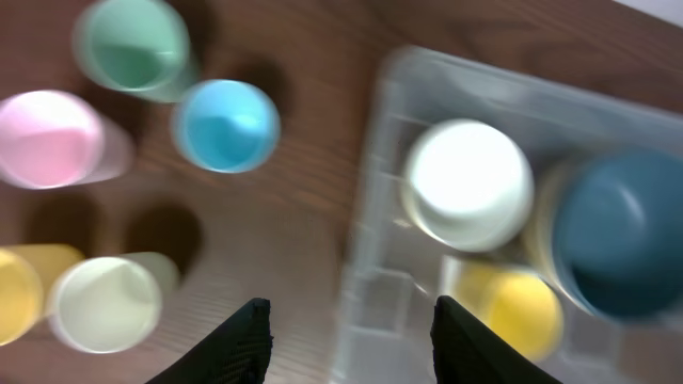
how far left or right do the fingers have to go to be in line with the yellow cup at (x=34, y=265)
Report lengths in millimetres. 246mm left
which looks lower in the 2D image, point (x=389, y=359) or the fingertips point (x=389, y=359)
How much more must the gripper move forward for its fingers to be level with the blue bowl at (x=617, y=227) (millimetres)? 263mm
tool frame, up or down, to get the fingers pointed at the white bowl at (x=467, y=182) down
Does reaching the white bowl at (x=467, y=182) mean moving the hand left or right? right
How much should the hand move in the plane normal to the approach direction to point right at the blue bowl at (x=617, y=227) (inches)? 12.3in right, 5.3in down
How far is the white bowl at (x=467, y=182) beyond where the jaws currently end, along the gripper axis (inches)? 10.6in
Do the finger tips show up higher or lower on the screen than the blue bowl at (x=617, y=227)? lower
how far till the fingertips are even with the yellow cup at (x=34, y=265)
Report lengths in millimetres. 149mm
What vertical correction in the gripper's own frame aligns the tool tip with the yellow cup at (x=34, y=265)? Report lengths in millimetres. 100mm down
